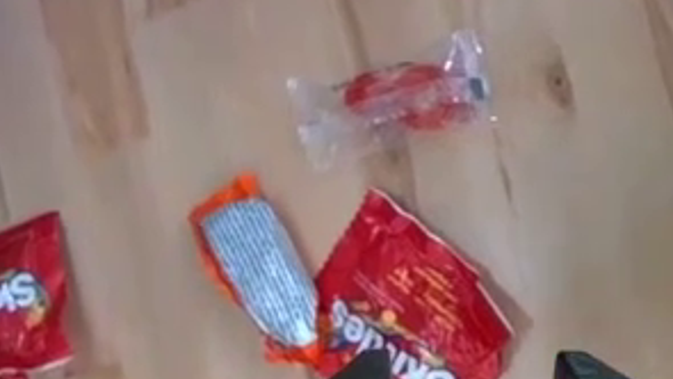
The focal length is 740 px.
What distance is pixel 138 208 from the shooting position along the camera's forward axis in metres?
0.34

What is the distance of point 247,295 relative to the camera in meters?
0.29

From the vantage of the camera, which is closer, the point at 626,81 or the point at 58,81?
the point at 626,81

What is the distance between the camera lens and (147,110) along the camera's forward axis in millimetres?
341

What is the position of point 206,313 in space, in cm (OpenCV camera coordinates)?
(-5.5, 5.4, 32.2)

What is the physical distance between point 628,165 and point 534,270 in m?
0.05

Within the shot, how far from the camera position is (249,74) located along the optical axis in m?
0.32

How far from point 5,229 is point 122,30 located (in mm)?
110

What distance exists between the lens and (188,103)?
0.33 meters

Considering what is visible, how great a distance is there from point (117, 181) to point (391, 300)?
141 mm

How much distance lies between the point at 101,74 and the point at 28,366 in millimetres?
134

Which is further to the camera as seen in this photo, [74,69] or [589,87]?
[74,69]

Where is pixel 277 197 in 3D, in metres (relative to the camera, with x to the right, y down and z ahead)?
(-0.023, 0.004, 0.312)

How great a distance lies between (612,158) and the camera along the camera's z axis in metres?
0.26

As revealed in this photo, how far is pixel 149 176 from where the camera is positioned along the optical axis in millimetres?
338

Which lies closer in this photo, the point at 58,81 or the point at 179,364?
the point at 179,364

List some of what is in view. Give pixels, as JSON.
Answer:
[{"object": "clear-wrapped red sweet", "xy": [391, 97]}]

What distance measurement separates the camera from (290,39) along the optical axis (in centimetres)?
31.5
